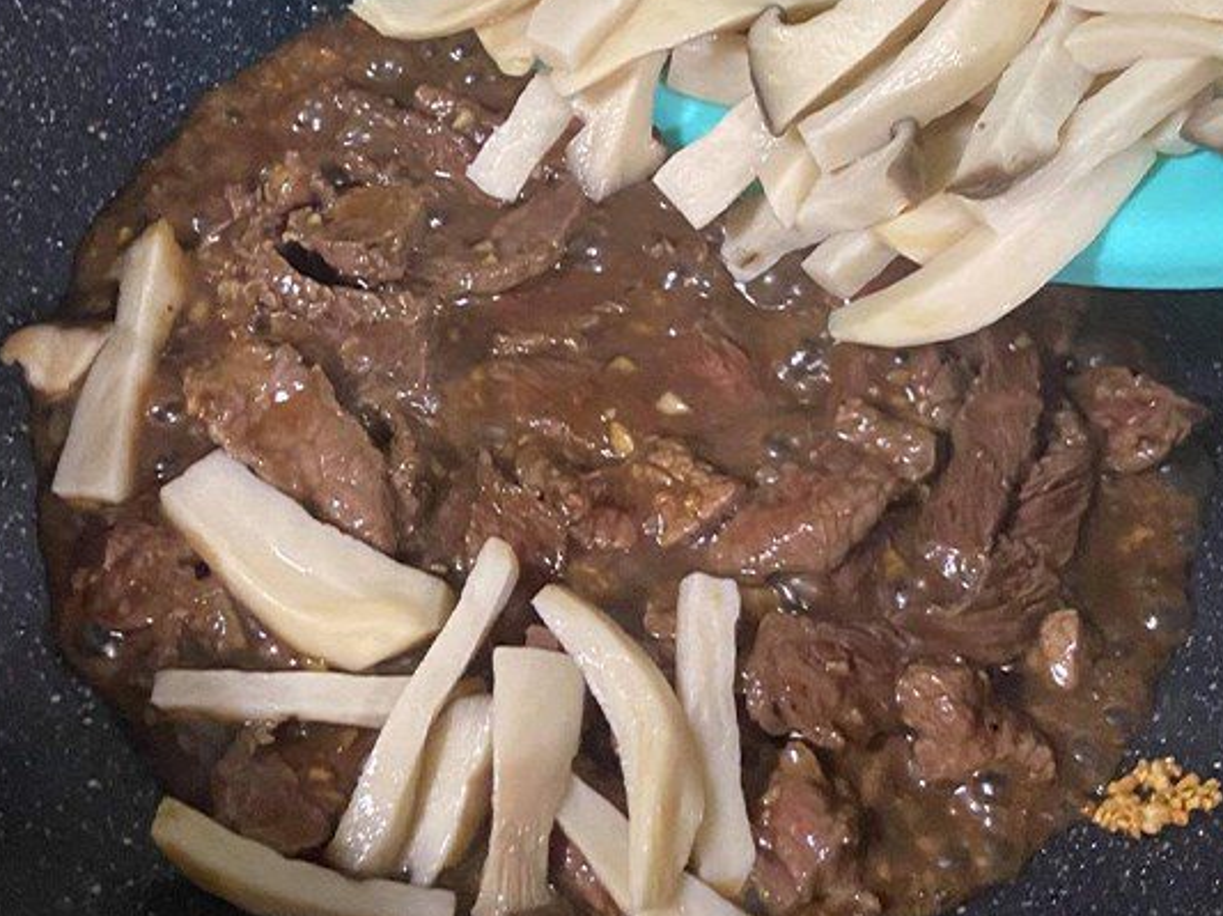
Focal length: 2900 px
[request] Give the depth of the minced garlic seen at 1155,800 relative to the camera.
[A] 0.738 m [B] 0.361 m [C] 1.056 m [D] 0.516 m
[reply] [D] 0.516 m
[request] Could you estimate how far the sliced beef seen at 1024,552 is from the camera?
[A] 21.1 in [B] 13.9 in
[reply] [A] 21.1 in
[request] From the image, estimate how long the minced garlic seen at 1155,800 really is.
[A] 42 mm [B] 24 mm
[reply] [B] 24 mm
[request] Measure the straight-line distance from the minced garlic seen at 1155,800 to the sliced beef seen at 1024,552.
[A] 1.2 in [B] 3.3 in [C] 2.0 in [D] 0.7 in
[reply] [C] 2.0 in
